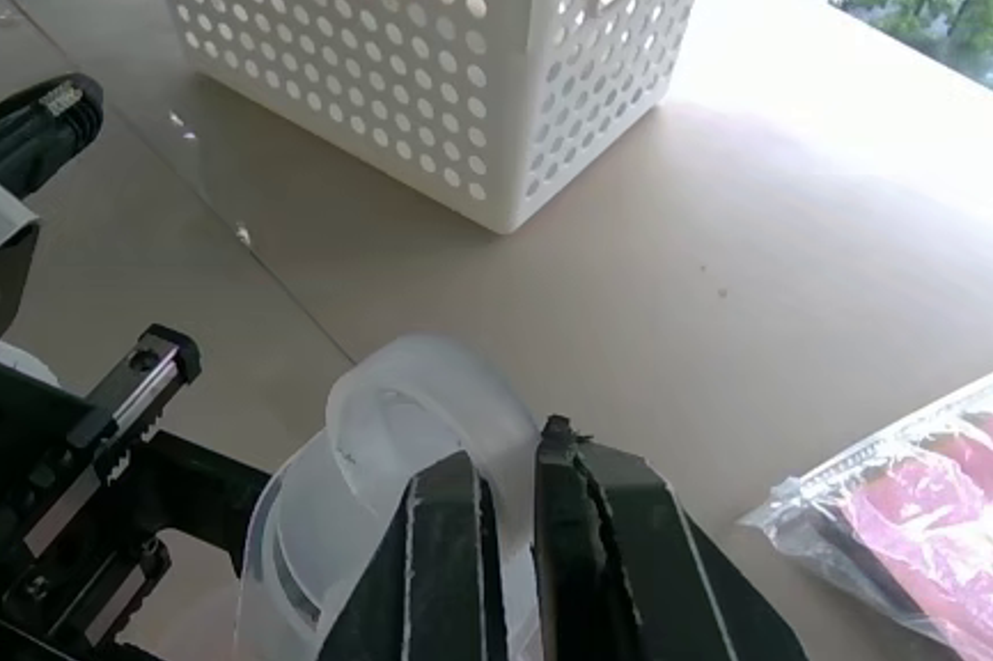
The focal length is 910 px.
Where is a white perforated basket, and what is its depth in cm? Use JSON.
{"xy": [471, 35], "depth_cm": 34.5}
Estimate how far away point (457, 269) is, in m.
0.405
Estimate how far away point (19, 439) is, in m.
0.160
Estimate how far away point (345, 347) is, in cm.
38.0
